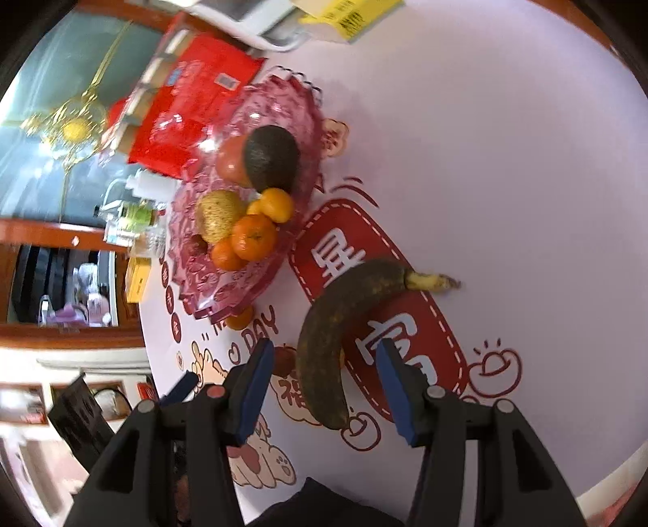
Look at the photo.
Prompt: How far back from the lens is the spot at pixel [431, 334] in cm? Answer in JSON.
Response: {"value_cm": 17.2}

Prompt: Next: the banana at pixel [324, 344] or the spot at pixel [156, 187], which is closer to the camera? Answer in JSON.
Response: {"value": "banana at pixel [324, 344]"}

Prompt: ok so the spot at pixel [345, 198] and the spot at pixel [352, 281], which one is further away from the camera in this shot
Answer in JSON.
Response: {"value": "spot at pixel [345, 198]"}

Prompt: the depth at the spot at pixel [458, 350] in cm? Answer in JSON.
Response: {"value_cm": 15.8}

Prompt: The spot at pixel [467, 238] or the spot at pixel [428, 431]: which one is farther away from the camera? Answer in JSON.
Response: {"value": "spot at pixel [467, 238]"}

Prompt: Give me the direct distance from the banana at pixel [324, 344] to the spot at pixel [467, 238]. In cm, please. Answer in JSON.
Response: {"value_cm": 12.8}

